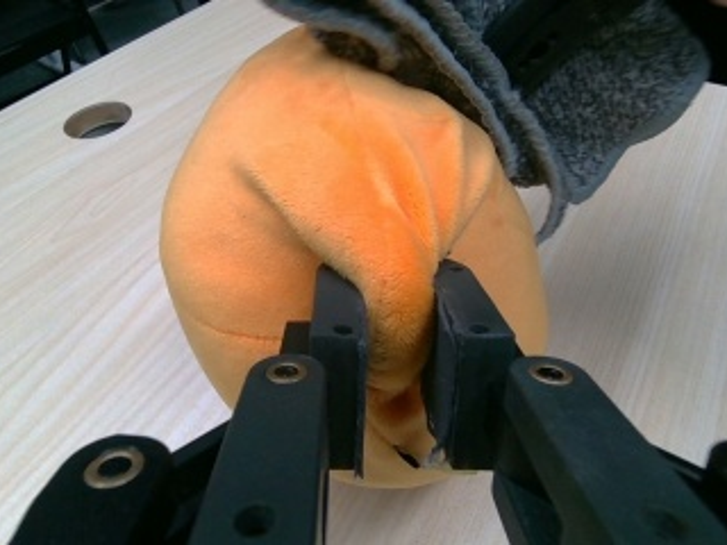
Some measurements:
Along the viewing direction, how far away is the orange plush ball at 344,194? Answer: 8.9 cm.
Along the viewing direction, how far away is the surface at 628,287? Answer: 24.0 cm.
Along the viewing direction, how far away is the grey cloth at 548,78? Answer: 14.4 cm.
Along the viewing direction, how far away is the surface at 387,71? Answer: 12.6 cm.
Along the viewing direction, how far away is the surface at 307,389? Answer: 6.6 cm.
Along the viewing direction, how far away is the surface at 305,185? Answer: 9.0 cm.
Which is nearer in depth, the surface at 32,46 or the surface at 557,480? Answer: The surface at 557,480.
